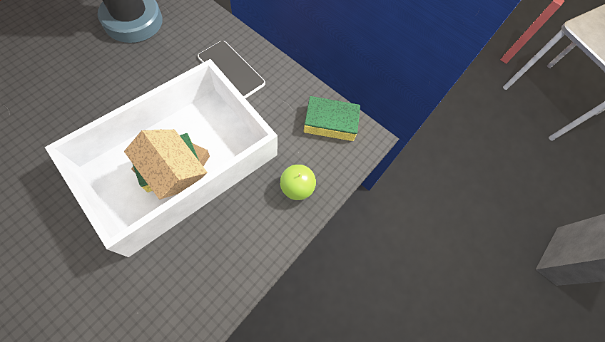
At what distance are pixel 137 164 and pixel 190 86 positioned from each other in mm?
189

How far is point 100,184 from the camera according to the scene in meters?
0.566

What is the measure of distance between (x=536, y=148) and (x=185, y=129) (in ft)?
6.241

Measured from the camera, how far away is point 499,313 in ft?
4.723

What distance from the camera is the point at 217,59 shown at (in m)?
0.684

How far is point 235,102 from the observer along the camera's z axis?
0.597m

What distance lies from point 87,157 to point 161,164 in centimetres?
19.1

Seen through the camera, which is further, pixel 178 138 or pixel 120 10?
pixel 120 10

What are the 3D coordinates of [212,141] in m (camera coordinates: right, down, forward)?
(-0.169, -0.055, 0.615)

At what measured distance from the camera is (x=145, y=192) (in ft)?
1.859

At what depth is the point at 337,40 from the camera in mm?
1030

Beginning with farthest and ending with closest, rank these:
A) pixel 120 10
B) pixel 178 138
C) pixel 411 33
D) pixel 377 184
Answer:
pixel 377 184 > pixel 411 33 > pixel 120 10 > pixel 178 138

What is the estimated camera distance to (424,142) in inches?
68.99

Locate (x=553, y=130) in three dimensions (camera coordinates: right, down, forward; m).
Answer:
(1.418, -0.231, 1.852)

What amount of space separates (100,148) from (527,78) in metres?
2.283

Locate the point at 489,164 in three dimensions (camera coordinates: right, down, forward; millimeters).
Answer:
(983, -36, 1731)

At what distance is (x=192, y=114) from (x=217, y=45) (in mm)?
174

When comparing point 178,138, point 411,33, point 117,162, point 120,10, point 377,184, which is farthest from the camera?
point 377,184

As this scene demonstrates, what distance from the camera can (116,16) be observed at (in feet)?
2.161

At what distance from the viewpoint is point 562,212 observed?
65.14 inches

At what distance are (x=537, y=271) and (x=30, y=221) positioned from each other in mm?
1867

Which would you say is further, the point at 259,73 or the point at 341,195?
the point at 259,73

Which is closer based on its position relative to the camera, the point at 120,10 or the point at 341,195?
the point at 341,195
